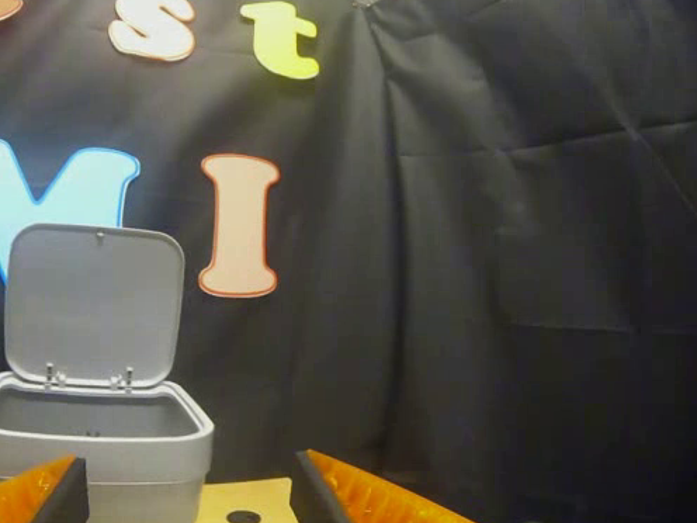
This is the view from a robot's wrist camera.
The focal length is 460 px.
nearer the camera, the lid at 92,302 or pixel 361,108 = the lid at 92,302
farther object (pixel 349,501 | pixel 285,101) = pixel 285,101
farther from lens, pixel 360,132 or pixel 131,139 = pixel 360,132
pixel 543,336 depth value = 82 centimetres
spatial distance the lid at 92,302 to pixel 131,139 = 42 centimetres
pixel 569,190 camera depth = 81 centimetres
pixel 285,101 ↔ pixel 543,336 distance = 76 centimetres
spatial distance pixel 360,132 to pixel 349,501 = 99 centimetres
